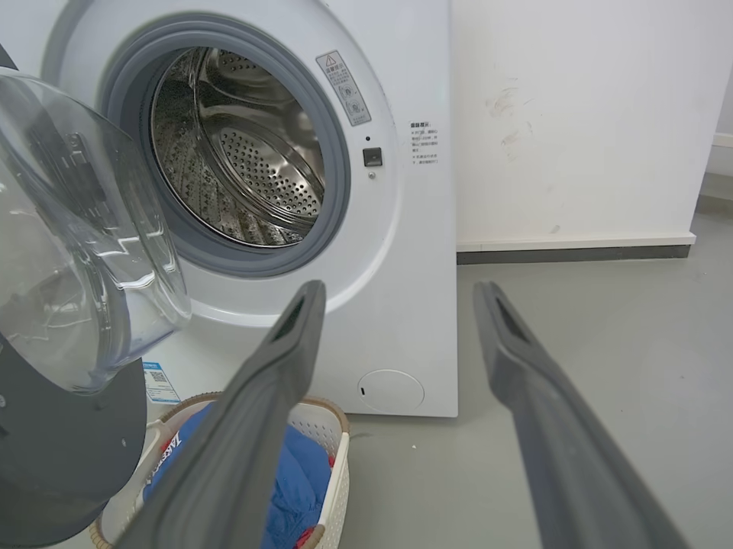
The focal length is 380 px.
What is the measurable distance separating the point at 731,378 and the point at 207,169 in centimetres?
116.2

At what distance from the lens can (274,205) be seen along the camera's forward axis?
932mm

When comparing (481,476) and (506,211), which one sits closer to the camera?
(481,476)

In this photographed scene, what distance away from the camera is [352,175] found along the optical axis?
18.82 inches

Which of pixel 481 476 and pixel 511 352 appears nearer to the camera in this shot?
pixel 511 352

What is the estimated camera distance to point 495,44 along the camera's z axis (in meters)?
0.847

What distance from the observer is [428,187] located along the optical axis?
0.444 m

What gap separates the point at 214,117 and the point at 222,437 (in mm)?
941

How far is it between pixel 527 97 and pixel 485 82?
0.359ft

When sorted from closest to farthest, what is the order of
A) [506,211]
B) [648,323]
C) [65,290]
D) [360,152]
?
[65,290] → [360,152] → [648,323] → [506,211]

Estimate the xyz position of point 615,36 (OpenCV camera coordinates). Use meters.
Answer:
(0.559, -0.538, 0.786)

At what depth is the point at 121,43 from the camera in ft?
1.489

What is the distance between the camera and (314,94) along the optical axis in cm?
43.5

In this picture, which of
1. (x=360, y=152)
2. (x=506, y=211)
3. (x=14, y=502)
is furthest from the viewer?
(x=506, y=211)

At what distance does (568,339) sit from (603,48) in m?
0.670

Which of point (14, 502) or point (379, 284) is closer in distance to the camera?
point (14, 502)

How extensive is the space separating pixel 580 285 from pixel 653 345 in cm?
25.5

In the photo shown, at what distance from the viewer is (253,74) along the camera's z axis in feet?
2.611

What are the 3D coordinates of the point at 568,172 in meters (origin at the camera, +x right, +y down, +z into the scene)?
(0.532, -0.270, 0.954)

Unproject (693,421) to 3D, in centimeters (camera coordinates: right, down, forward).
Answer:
(56.1, 25.4, 59.4)

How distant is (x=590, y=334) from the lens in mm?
817

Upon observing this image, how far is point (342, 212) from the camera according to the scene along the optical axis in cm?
50.8
